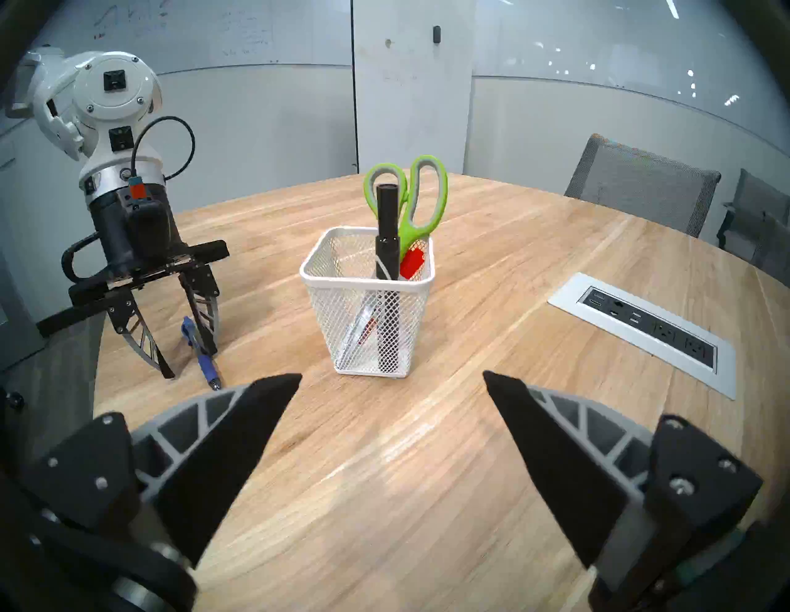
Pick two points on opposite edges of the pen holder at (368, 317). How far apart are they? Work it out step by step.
Actual size: about 13.6 cm
Edges: (359, 374), (370, 227)
Size in pixels = sqrt((370 - 359)^2 + (374 - 227)^2) = 147 px
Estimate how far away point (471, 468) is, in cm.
20.3
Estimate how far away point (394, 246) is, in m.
0.211
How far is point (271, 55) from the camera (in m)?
1.585
